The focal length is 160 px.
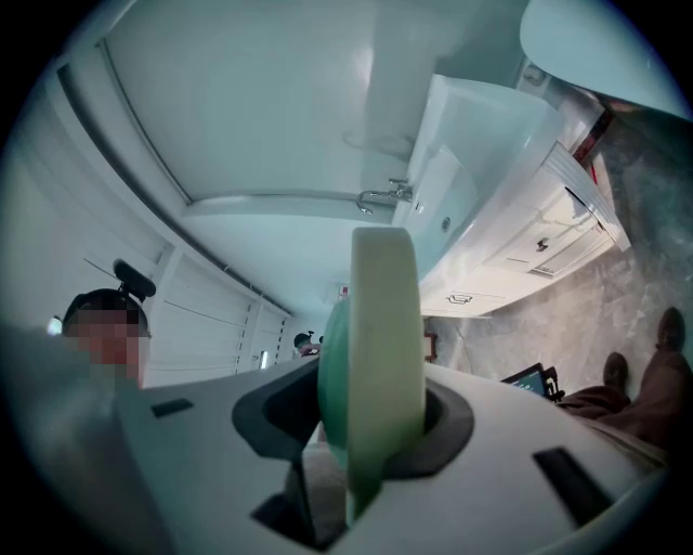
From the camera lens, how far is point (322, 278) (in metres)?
1.932

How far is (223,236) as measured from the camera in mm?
1313

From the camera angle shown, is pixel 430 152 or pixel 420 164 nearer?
pixel 430 152

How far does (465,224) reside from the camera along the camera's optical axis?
0.967 ft

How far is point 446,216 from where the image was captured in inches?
24.77

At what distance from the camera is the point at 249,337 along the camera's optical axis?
9.122 feet

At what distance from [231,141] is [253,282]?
2239 millimetres

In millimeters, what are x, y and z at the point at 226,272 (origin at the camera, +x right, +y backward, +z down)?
(-1723, -1990, -49)

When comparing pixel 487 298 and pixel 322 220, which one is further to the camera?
pixel 322 220

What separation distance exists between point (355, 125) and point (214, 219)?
1.242 metres

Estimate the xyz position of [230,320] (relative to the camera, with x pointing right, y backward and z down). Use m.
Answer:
(-1.985, -2.327, 0.738)

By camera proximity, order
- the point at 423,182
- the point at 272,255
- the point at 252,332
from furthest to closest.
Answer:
the point at 252,332
the point at 272,255
the point at 423,182

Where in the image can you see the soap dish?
[379, 324]

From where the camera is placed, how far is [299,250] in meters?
1.416

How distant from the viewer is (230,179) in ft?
2.956

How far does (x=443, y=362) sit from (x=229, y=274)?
291.5 centimetres

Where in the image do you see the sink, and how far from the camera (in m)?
[476,216], 0.258 m

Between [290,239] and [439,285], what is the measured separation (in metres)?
1.119

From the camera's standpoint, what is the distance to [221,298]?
2.099m
